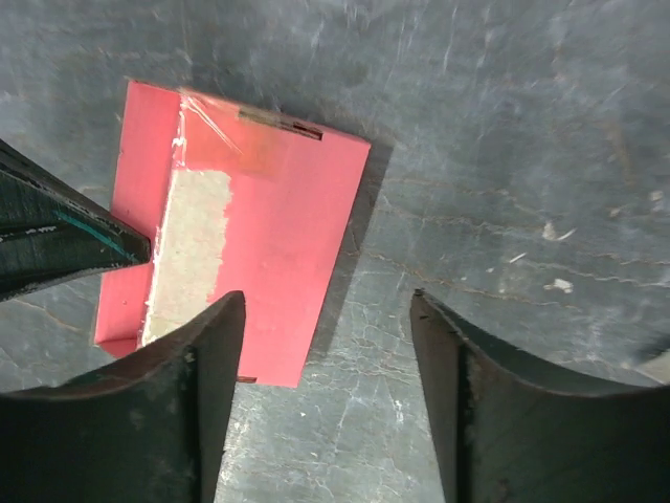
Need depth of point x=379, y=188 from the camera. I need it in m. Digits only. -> 0.201
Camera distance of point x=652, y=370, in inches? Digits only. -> 7.1
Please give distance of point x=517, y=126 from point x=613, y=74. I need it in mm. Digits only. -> 40
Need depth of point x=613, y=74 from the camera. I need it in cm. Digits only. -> 16.4
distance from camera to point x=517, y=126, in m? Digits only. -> 0.178
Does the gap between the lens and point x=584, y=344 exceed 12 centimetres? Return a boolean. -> true
